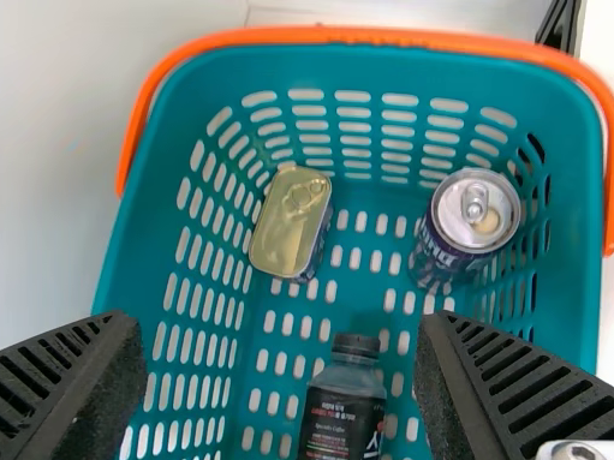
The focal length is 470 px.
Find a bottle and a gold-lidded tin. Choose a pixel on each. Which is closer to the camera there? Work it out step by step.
Bottle: pixel (341, 425), depth ≈ 35.5 cm
Gold-lidded tin: pixel (296, 215), depth ≈ 41.5 cm
Compare the depths: 35.5 < 41.5
Closer: bottle
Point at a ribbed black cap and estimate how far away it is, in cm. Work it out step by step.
Position in the image: (347, 342)
Edges: (333, 341), (379, 348)
Size in pixels = √((379 − 333)² + (348 − 341)²) = 47 px
Real size ≈ 3.8 cm
Distance from the camera = focal length × real size / size in pixels = 470 × 3.8 / 47 = 38.0 cm
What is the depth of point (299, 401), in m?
0.433
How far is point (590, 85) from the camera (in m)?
0.251
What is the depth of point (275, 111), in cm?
35.8
